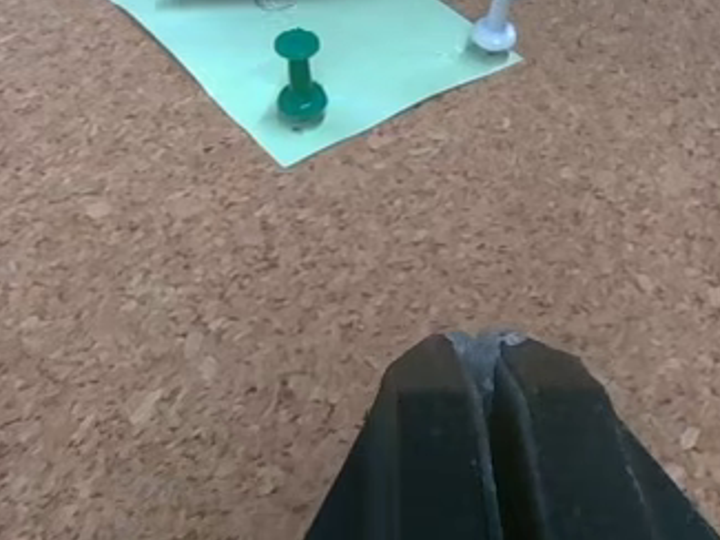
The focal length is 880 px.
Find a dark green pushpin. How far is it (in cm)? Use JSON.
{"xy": [302, 100], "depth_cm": 13.6}
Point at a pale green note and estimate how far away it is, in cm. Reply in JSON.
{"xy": [395, 47], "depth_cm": 15.4}
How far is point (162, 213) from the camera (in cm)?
12.5
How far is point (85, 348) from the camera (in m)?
0.109
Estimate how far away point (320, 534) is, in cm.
7.2
